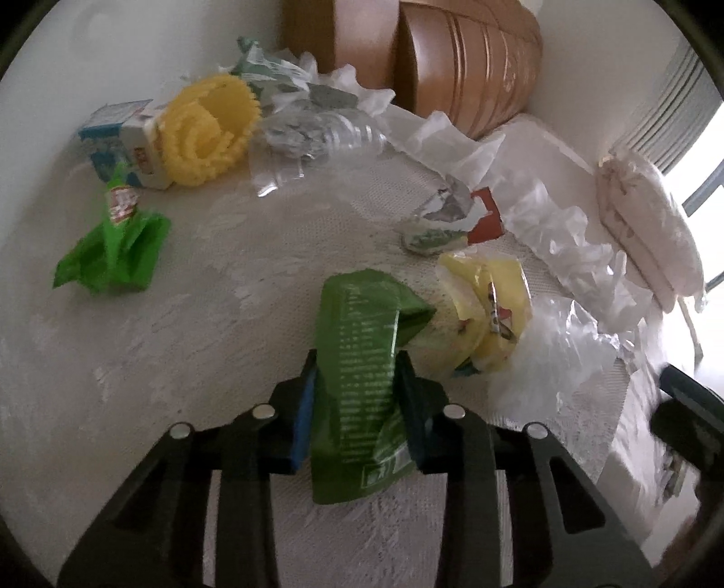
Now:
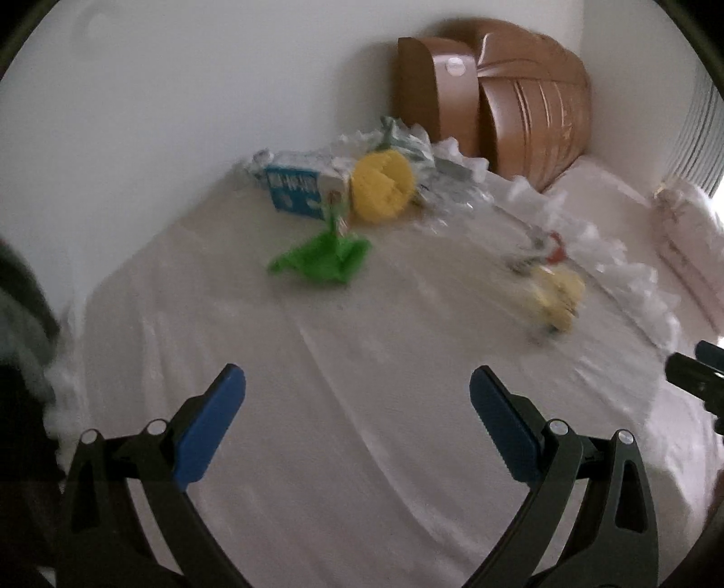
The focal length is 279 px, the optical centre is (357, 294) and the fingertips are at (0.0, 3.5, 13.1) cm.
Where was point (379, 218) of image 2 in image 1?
[195, 179]
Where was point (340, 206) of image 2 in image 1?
[149, 168]
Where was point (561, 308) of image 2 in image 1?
[487, 329]
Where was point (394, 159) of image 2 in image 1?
[226, 89]
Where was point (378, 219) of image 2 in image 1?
[195, 179]
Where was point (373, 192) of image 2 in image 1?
[183, 141]
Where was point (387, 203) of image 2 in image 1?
[208, 155]
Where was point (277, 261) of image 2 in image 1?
[59, 265]
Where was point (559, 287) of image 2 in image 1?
[487, 290]
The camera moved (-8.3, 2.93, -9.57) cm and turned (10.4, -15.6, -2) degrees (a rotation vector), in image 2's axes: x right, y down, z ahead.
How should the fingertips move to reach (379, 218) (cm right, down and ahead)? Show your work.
In image 1: (195, 179)
Lens distortion: too large to triangulate
Depth ≈ 28.3 cm
Right of the camera ≈ 2.3 cm
Down from the camera ≈ -7.9 cm
Offset = (right, down, depth) - fingertips = (2.3, -7.9, 28.3) - (0.0, 3.5, 13.1) = (2.3, -11.4, 15.2) cm
If I closed now, would that point be between the fingertips? no
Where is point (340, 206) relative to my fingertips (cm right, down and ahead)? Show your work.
In image 1: (149, 168)
Lens distortion: too large to triangulate
Depth ≈ 29.0 cm
Right of the camera ≈ -1.8 cm
Down from the camera ≈ -9.4 cm
Offset = (right, down, depth) - fingertips = (-1.8, -9.4, 29.0) - (0.0, 3.5, 13.1) = (-1.8, -12.9, 15.9) cm
If I closed now, would that point be between the fingertips? no
